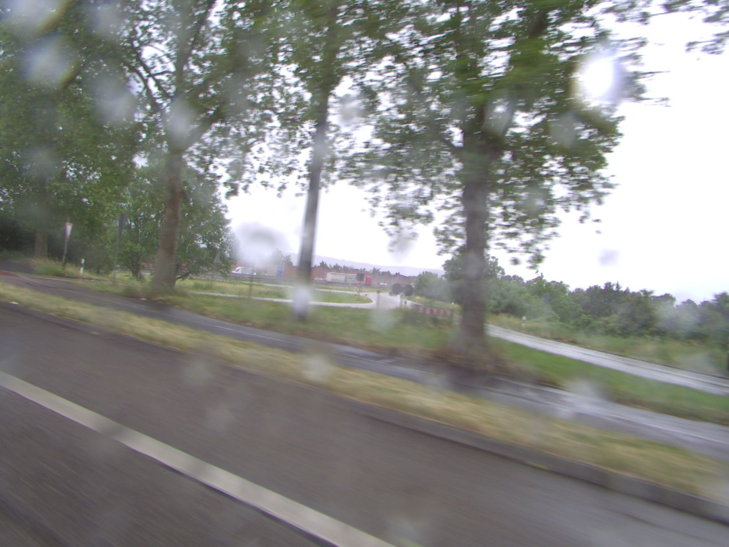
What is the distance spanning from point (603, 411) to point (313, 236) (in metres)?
9.72

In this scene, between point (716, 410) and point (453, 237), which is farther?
point (453, 237)

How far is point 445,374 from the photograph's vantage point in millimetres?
8442

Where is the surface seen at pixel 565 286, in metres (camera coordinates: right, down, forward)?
(24.73, 1.59, 56.00)

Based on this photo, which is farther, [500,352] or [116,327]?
[500,352]

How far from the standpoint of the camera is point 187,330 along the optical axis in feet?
29.3

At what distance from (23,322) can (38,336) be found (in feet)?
5.21

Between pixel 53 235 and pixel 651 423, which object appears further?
pixel 53 235

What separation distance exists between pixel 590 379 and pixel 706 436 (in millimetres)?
3497

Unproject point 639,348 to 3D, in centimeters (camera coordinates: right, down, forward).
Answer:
(1405, 371, 2332)

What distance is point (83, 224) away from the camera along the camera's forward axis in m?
29.3

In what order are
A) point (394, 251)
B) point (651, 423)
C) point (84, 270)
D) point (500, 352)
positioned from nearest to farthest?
point (651, 423) → point (500, 352) → point (394, 251) → point (84, 270)

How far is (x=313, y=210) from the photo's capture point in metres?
14.5

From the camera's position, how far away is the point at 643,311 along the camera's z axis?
32.2 m

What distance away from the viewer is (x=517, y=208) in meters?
12.1

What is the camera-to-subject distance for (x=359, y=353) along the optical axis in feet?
31.8

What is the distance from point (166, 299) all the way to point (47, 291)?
3345 mm

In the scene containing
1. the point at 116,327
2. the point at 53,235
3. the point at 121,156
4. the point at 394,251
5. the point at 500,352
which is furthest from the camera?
the point at 53,235

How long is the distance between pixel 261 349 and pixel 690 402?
818 centimetres

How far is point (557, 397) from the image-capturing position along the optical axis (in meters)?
7.85

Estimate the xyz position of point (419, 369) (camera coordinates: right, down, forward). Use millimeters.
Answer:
(1047, 1760, 8505)

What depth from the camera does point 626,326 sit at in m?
32.4

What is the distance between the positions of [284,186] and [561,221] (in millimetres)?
11899
